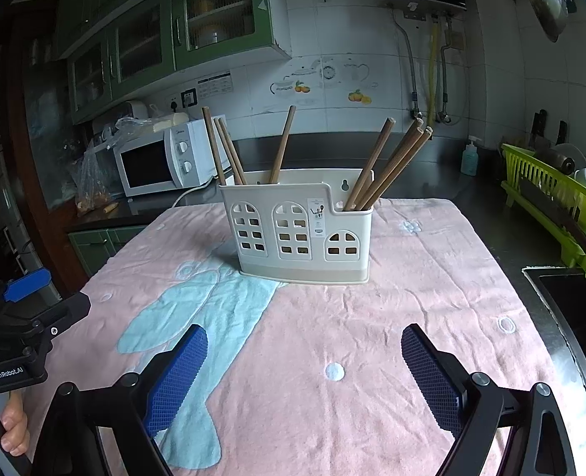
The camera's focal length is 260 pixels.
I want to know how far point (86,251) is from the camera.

94.4 centimeters.

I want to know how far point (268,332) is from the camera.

28.4 centimeters.

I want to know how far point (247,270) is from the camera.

38.2 centimeters.

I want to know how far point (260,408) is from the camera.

20.2 centimeters.

